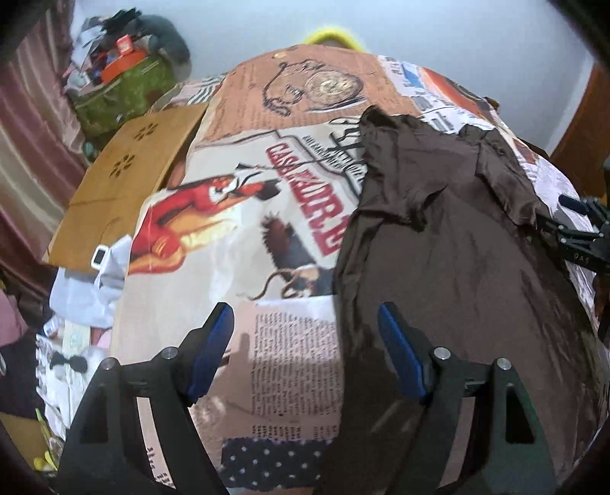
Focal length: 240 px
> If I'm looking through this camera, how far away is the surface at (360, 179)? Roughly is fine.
Close to 22 centimetres.
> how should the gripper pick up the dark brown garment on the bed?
Pinch a raised fold or edge of the fabric and lift slowly so it doesn't snag or drag the bedding.
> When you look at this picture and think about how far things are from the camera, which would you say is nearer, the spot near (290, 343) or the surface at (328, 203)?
The spot near (290, 343) is closest.
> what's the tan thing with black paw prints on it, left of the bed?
It looks like a cardboard box.
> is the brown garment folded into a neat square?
No, it's spread out.
